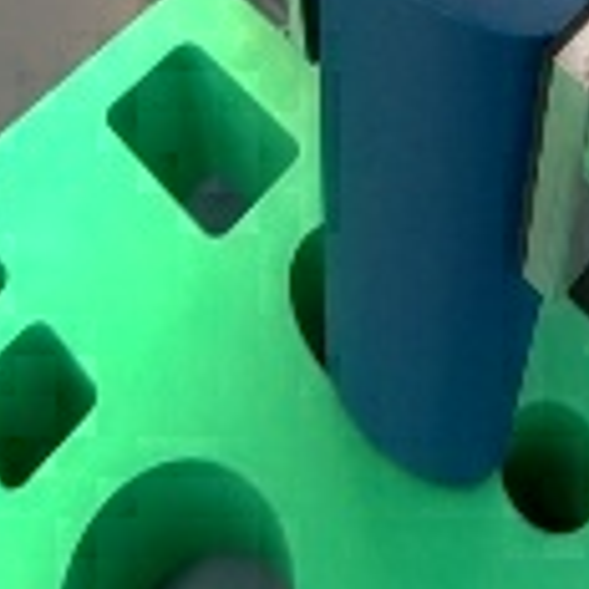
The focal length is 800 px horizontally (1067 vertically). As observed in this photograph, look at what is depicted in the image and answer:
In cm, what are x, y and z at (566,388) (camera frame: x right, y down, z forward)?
(7.0, 1.8, 19.7)

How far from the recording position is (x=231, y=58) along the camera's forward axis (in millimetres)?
252

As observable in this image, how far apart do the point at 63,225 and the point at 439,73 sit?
13.9 centimetres

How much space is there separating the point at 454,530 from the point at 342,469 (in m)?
0.029

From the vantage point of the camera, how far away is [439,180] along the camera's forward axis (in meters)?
0.133

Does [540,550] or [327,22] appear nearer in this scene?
[327,22]

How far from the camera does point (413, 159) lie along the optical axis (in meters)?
0.133

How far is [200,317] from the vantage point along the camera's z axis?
0.703 ft

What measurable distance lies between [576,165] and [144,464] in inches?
4.79

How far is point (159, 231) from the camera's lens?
0.743 ft

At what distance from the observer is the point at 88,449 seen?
20.1 centimetres

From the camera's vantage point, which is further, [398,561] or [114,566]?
[114,566]

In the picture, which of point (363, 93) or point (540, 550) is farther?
point (540, 550)

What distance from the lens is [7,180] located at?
238 millimetres

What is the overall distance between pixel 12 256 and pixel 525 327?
0.461 ft

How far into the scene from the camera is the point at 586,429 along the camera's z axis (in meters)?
0.194

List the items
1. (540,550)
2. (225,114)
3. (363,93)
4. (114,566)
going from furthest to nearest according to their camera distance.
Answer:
(225,114), (114,566), (540,550), (363,93)

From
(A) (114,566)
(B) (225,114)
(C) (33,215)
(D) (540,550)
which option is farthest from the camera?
(B) (225,114)

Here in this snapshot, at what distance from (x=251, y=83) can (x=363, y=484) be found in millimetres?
104

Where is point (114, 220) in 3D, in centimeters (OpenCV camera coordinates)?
(-4.9, -1.6, 22.9)

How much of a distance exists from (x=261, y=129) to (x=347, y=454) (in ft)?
0.295

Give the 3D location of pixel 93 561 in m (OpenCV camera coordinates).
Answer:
(-0.047, 0.048, 0.200)

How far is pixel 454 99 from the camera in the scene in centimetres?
12.3
